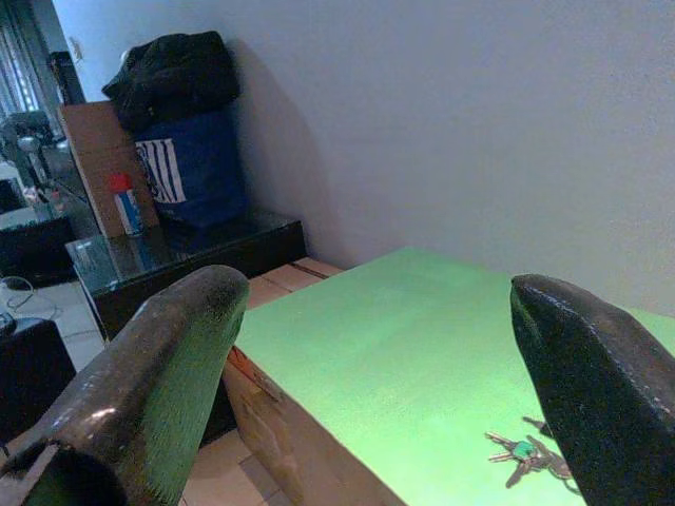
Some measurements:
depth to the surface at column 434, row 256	0.821 m
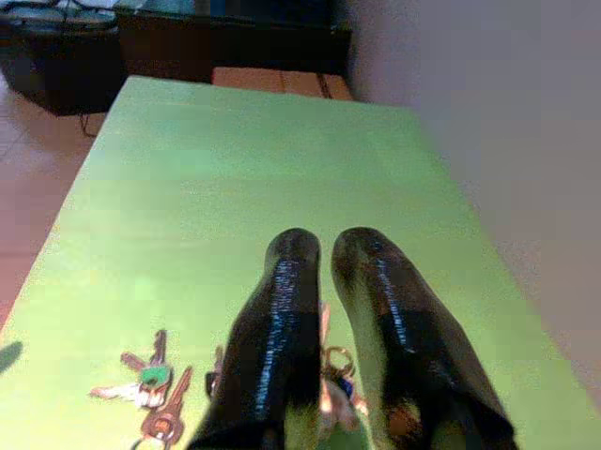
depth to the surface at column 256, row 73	0.847 m
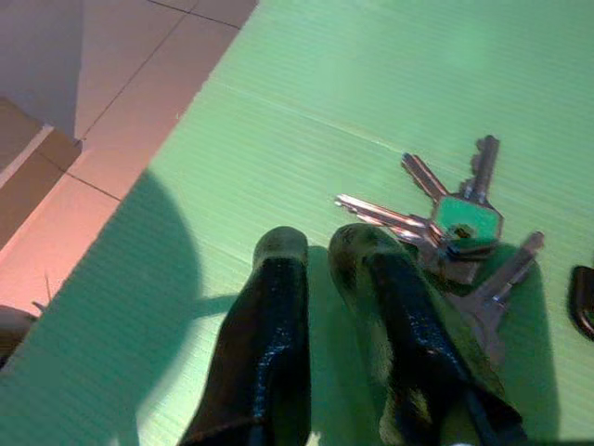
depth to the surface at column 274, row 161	0.141 m
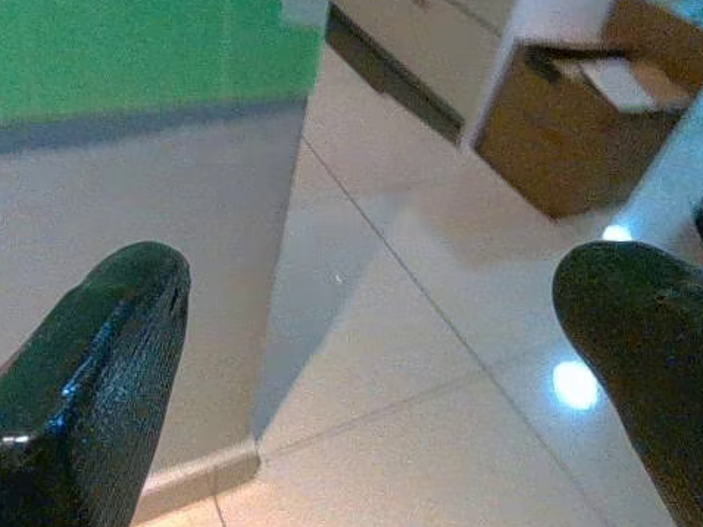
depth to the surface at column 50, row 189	0.399 m
